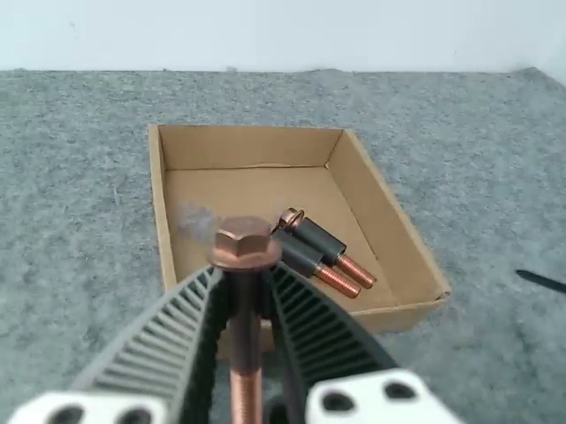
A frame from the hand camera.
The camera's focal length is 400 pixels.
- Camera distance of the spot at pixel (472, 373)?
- 0.207 m
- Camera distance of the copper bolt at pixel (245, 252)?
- 0.109 m
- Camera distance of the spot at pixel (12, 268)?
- 0.207 m
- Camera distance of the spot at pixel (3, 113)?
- 0.277 m
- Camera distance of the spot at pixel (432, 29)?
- 0.472 m
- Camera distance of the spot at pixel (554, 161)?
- 0.378 m
